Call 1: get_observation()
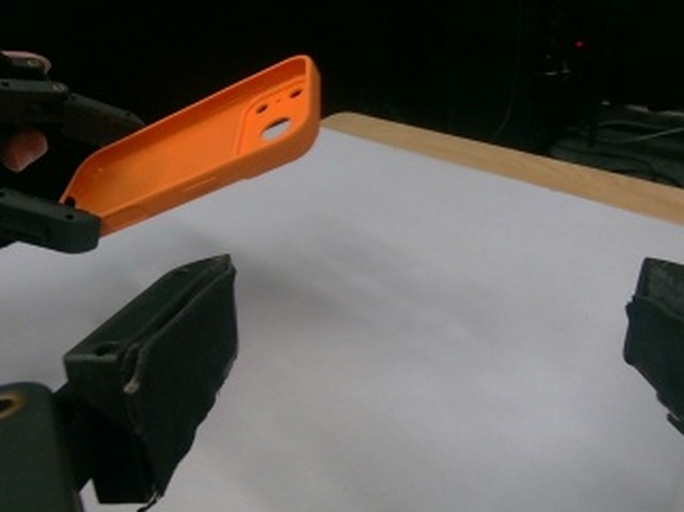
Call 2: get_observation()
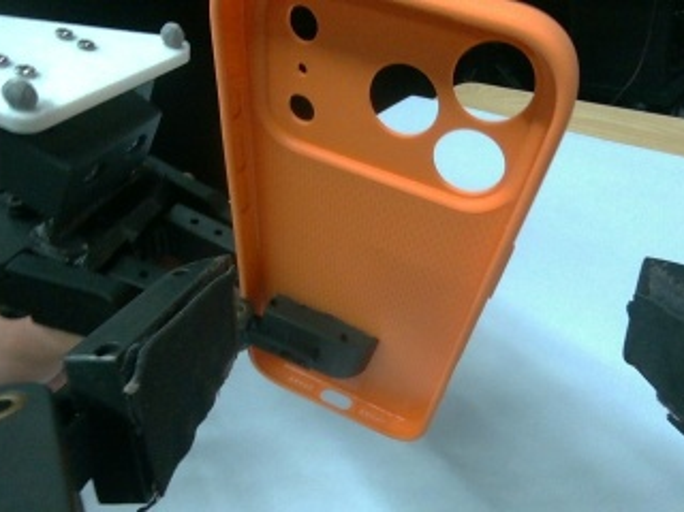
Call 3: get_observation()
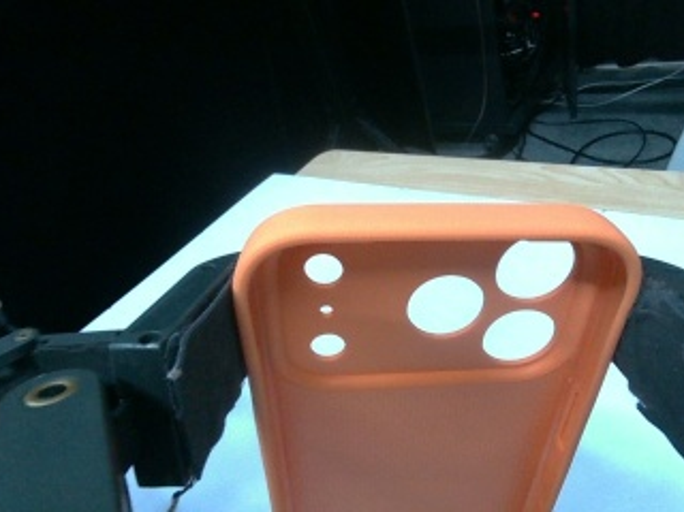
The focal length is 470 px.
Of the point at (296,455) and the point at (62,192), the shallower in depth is the point at (296,455).
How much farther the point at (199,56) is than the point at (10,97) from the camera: 0.297 m.
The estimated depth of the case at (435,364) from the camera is 0.095 m.
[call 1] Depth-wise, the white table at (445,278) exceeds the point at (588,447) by 0.123 m.
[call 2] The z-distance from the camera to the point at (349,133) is 0.118 m.
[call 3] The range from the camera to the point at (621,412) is 0.236 m.
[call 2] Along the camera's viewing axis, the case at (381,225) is 0.128 m out.
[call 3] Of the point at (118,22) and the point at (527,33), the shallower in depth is the point at (118,22).
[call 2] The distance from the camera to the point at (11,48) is 0.131 m.
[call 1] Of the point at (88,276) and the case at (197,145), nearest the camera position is the case at (197,145).
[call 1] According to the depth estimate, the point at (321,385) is 0.293 m from the camera.
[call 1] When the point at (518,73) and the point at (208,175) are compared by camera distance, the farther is the point at (518,73).
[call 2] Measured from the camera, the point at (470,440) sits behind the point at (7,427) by 0.186 m.
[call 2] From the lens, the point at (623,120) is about 0.461 m away.
